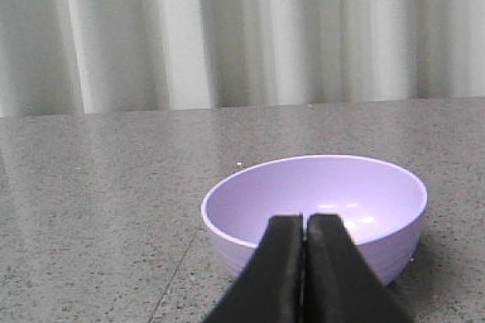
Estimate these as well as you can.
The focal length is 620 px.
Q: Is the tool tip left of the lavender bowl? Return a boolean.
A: true
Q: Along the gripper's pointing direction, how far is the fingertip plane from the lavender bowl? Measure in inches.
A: The lavender bowl: 10.3 in.
